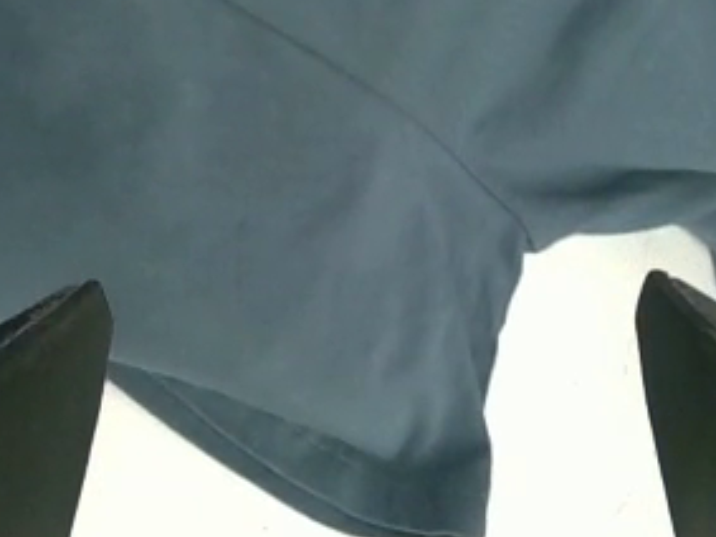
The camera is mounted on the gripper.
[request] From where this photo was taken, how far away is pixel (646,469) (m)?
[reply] 0.399m.
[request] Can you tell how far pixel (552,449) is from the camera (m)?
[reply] 0.365m.
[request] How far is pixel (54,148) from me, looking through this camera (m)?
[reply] 0.217m.
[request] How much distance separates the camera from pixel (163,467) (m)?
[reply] 0.278m.
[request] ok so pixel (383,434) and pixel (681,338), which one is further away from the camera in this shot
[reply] Pixel (383,434).
